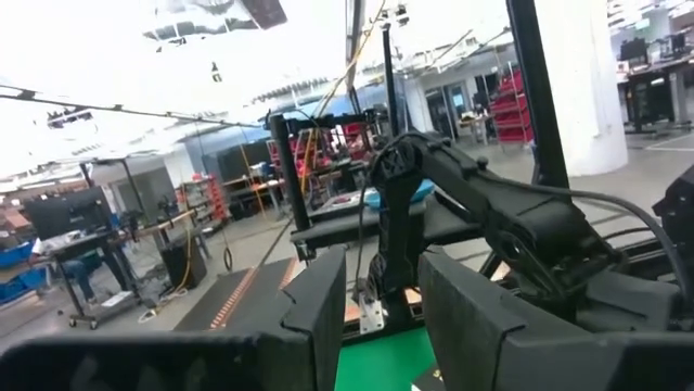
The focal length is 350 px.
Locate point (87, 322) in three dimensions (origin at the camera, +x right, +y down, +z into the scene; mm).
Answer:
(-2773, 1296, 3662)

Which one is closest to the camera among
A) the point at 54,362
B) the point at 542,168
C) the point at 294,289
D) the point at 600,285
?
the point at 54,362

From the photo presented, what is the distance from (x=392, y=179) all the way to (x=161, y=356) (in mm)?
519

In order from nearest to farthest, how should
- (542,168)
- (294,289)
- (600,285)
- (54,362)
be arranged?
1. (54,362)
2. (294,289)
3. (600,285)
4. (542,168)

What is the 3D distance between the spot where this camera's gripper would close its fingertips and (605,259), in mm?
310

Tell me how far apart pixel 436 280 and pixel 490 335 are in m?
0.025

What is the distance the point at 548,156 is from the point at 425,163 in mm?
265

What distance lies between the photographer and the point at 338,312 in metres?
0.081

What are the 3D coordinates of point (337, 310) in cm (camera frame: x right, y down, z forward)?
(-0.3, 2.5, 7.9)

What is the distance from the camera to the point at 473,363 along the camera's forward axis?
0.068m

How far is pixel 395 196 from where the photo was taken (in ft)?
1.834

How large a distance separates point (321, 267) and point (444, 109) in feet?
17.175

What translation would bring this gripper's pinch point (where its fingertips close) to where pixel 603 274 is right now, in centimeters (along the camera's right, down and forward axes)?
(21.8, 4.9, 20.4)

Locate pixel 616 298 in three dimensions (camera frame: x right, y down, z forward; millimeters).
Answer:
(226, 84, 295)

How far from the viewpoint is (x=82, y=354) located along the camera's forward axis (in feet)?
0.113

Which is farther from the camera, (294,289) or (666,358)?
(294,289)

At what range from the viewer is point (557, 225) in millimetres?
328

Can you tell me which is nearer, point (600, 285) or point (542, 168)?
point (600, 285)

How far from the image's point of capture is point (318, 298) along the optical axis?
69mm

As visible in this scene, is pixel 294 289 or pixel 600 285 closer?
pixel 294 289

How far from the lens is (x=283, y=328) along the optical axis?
58 millimetres

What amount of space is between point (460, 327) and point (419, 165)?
1.405 feet

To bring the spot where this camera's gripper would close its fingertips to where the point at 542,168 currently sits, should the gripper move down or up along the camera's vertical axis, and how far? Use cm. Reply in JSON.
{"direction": "up", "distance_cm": 7.1}

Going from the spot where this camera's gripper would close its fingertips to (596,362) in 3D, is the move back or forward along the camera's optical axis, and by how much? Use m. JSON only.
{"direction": "back", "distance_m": 0.070}

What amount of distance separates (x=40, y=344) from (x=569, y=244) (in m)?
0.372

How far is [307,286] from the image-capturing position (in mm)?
74

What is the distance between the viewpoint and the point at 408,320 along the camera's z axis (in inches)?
29.13
